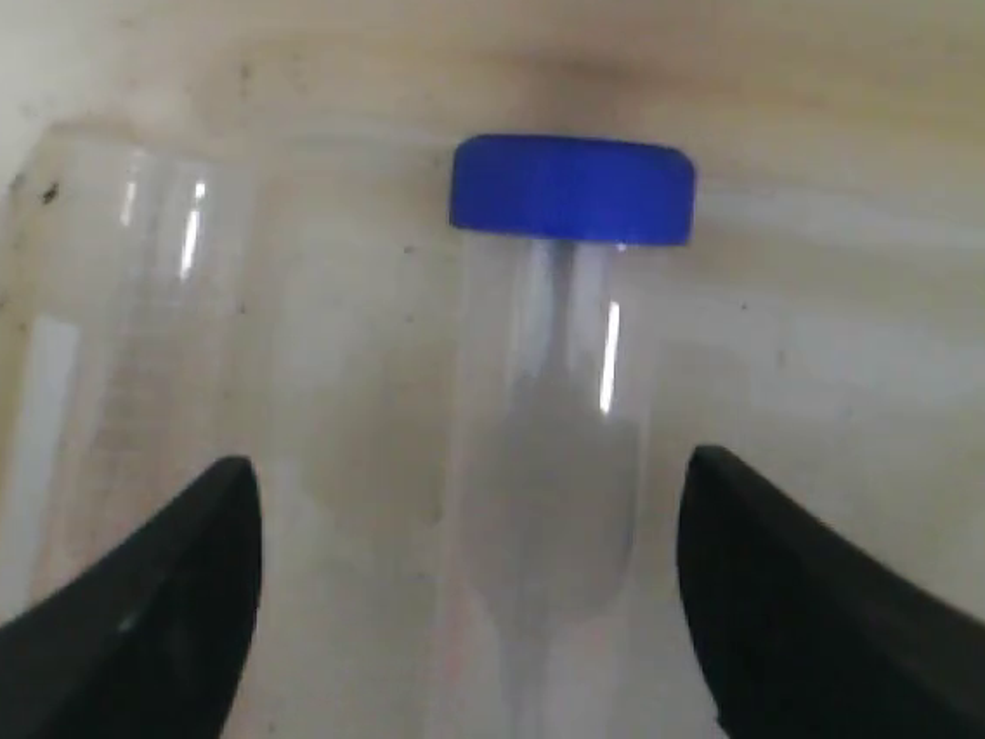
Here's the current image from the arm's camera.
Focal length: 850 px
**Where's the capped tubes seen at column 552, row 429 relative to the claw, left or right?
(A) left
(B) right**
B

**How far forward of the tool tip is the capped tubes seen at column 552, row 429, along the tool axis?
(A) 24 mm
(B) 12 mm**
A

